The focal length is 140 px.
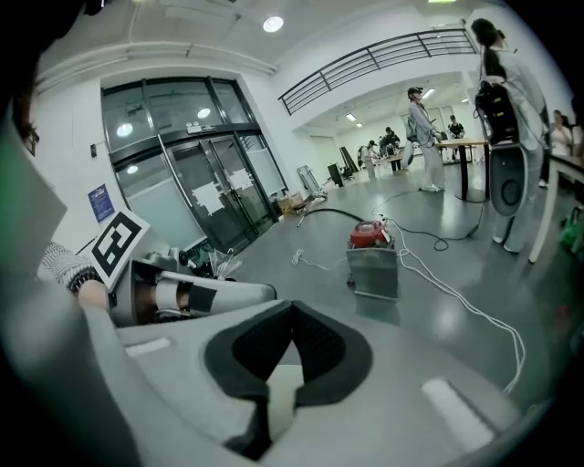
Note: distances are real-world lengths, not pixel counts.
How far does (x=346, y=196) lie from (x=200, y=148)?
11.192ft

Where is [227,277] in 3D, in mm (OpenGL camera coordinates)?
(-969, -677, -1878)

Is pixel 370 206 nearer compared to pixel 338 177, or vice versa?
pixel 370 206

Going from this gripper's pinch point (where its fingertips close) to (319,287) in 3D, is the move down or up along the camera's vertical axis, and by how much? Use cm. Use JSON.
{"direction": "down", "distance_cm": 42.5}

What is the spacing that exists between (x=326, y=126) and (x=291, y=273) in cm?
736.8

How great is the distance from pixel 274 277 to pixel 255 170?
2903 mm

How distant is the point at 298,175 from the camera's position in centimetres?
411.1

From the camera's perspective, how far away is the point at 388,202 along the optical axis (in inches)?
78.36

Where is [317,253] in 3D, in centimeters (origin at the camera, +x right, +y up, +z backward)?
(28.3, -24.9, -160.8)

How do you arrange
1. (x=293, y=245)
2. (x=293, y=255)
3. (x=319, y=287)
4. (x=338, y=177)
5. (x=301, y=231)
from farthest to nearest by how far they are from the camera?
(x=338, y=177)
(x=301, y=231)
(x=293, y=245)
(x=293, y=255)
(x=319, y=287)

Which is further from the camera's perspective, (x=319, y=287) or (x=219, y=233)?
(x=219, y=233)

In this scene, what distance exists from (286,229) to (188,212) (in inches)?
74.92

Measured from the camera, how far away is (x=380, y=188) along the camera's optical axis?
108.50 inches

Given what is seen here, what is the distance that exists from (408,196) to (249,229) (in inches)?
123.25

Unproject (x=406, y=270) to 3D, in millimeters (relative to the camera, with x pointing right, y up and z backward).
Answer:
(873, -296, -868)

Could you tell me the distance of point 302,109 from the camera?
11.671ft

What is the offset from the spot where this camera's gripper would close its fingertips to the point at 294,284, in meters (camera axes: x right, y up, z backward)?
(0.018, -0.452, -1.182)

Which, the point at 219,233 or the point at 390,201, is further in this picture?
the point at 219,233

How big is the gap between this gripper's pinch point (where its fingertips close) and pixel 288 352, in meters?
0.922

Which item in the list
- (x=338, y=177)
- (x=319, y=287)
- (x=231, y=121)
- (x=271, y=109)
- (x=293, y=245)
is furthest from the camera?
(x=338, y=177)

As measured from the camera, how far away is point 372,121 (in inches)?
244.18

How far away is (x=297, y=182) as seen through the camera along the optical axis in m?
3.997

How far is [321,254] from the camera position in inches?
61.04

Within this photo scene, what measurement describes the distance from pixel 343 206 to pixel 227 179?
246.1cm

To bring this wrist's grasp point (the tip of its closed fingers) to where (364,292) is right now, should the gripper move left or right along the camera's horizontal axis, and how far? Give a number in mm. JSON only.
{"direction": "right", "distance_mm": 505}

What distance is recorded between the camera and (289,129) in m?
4.022

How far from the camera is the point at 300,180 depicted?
4.155 m
